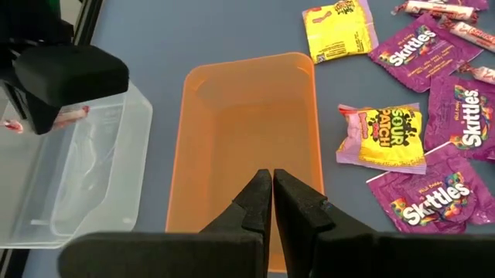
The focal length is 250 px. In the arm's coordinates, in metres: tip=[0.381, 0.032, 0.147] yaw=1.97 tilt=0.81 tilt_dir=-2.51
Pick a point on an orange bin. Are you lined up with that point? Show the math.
Orange bin: pixel (248, 124)
Spot straight below the gripper: (295, 223)
Error right in the image ≈ -0.045 m
Error up in the image ≈ 0.111 m
Image right, in the arm's axes = (cos(yaw), sin(yaw)) = (cos(1.97), sin(1.97)) = (-0.389, 0.921)
Image up, in the arm's axes = (-sin(yaw), cos(yaw)) = (-0.921, -0.389)
Move = error right × image right + error up × image up = -0.045 × (-0.389, 0.921) + 0.111 × (-0.921, -0.389) = (-0.085, -0.085) m
Goal = tip + move = (0.381, 0.032) + (-0.085, -0.085) = (0.296, -0.053) m
Distance to move = √((-0.085)² + (-0.085)²) = 0.120 m
Lined up (within 0.02 m)? 0.120 ≥ 0.02, so no
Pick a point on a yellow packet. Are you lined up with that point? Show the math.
Yellow packet: pixel (341, 33)
Spot straight below the gripper: (295, 223)
Error right in the image ≈ 0.071 m
Error up in the image ≈ 0.209 m
Image right, in the arm's axes = (cos(yaw), sin(yaw)) = (cos(1.97), sin(1.97)) = (-0.389, 0.921)
Image up, in the arm's axes = (-sin(yaw), cos(yaw)) = (-0.921, -0.389)
Move = error right × image right + error up × image up = 0.071 × (-0.389, 0.921) + 0.209 × (-0.921, -0.389) = (-0.220, -0.016) m
Goal = tip + move = (0.381, 0.032) + (-0.220, -0.016) = (0.161, 0.016) m
Distance to move = √((-0.220)² + (-0.016)²) = 0.221 m
Lined up (within 0.02 m)? 0.221 ≥ 0.02, so no
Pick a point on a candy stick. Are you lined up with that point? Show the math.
Candy stick: pixel (459, 12)
Spot straight below the gripper: (295, 223)
Error right in the image ≈ 0.191 m
Error up in the image ≈ 0.208 m
Image right, in the arm's axes = (cos(yaw), sin(yaw)) = (cos(1.97), sin(1.97)) = (-0.389, 0.921)
Image up, in the arm's axes = (-sin(yaw), cos(yaw)) = (-0.921, -0.389)
Move = error right × image right + error up × image up = 0.191 × (-0.389, 0.921) + 0.208 × (-0.921, -0.389) = (-0.266, 0.095) m
Goal = tip + move = (0.381, 0.032) + (-0.266, 0.095) = (0.115, 0.127) m
Distance to move = √((-0.266)² + 0.095²) = 0.282 m
Lined up (within 0.02 m)? 0.282 ≥ 0.02, so no
